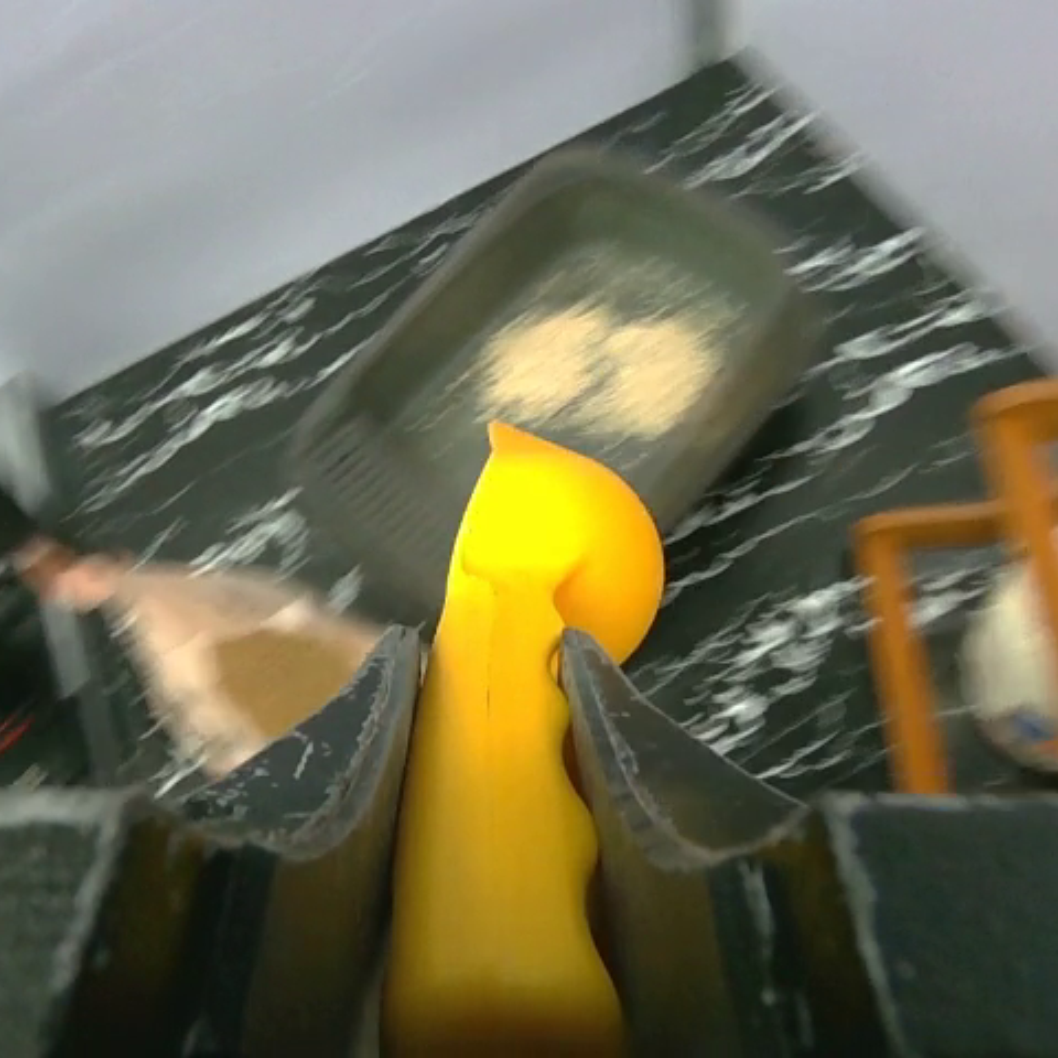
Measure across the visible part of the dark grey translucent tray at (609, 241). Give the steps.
Actual size ≈ 33.6 cm
Edges: (381, 584), (731, 208)
Size in the image = sqrt((731 - 381)^2 + (584 - 208)^2) = 514 px
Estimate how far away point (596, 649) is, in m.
0.132
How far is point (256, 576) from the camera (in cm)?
67.0
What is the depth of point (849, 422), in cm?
61.8
